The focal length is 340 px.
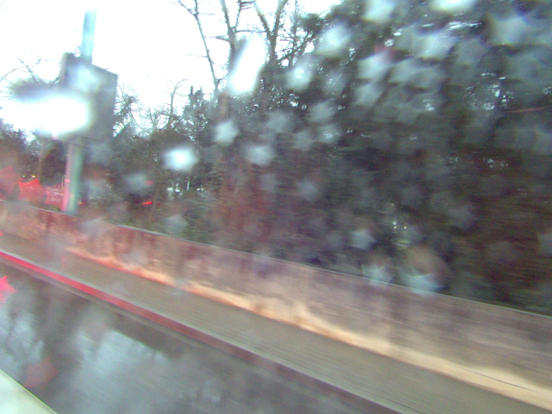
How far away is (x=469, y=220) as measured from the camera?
532 centimetres

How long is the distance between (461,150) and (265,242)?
3618 millimetres

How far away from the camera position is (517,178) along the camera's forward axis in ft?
15.8

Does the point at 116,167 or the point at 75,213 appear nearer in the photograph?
the point at 75,213

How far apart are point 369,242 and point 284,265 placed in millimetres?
1620

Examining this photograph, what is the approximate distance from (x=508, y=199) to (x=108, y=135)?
8376mm

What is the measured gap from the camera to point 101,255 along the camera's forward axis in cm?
649

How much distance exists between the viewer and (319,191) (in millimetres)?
6357

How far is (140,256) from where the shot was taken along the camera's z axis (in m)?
5.89

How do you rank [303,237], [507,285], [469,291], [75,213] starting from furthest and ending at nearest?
[75,213] → [303,237] → [469,291] → [507,285]

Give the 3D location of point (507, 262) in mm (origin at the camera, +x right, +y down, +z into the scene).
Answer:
(3262, 757, 4897)

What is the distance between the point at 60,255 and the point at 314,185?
5.42 m

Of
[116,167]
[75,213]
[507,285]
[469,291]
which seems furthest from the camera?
[116,167]

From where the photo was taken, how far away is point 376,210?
263 inches

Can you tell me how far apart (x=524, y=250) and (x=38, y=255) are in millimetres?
8703

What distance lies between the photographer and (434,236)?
5.55m

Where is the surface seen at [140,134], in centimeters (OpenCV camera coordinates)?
(-602, -308, 1501)

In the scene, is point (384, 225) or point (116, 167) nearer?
point (384, 225)

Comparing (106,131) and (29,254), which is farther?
(106,131)

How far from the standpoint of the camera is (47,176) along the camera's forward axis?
13883 mm

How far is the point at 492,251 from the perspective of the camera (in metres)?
4.95

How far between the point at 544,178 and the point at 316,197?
3270 mm

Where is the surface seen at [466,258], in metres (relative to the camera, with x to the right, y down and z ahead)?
(2.83, 0.74, 5.12)
